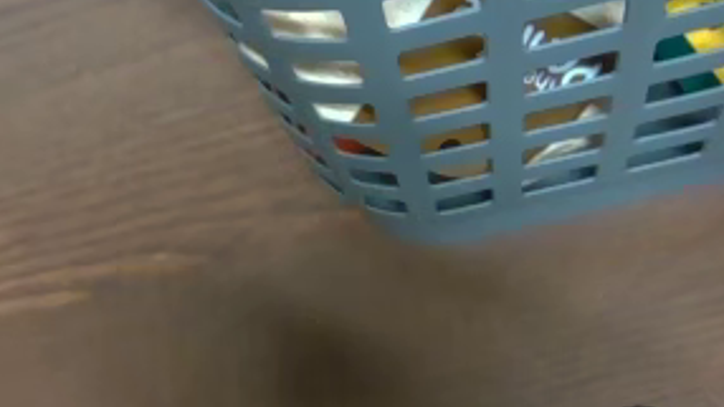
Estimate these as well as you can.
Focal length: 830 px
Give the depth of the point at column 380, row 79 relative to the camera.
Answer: Roughly 23.7 cm.
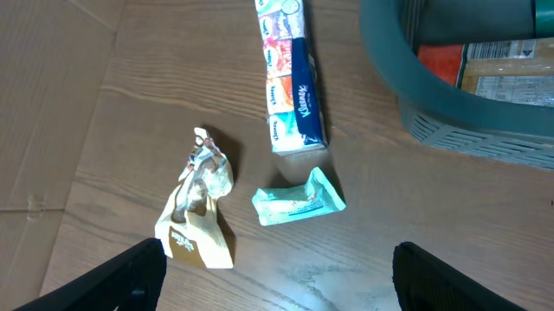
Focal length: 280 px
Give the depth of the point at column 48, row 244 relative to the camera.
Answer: Roughly 55.0 cm.
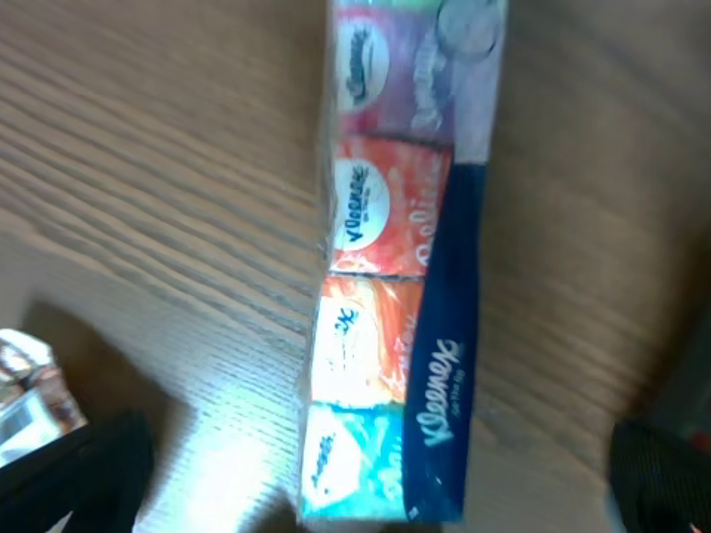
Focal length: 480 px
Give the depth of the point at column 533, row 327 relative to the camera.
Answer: Roughly 26.0 cm.
